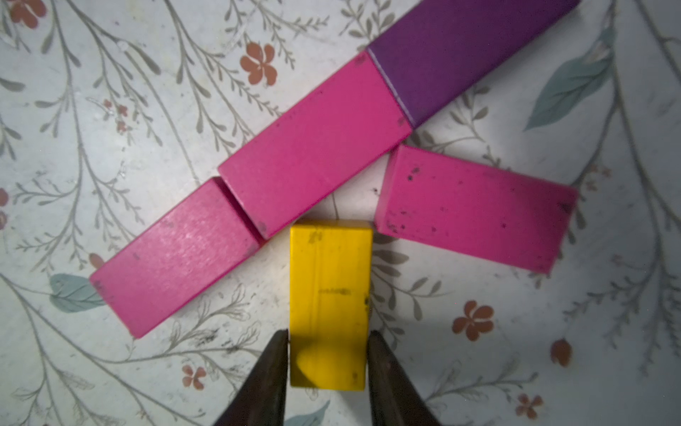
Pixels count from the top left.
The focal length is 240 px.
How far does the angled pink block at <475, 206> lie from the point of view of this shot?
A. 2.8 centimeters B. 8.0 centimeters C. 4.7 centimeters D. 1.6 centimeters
B
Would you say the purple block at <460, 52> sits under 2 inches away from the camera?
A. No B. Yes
A
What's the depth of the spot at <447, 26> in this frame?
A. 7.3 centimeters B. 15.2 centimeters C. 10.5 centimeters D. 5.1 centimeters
A
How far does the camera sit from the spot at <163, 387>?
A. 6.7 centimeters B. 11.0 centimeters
B
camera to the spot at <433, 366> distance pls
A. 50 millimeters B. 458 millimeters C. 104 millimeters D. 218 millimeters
C
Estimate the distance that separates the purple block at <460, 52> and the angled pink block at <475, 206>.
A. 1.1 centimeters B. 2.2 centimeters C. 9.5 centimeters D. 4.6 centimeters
D
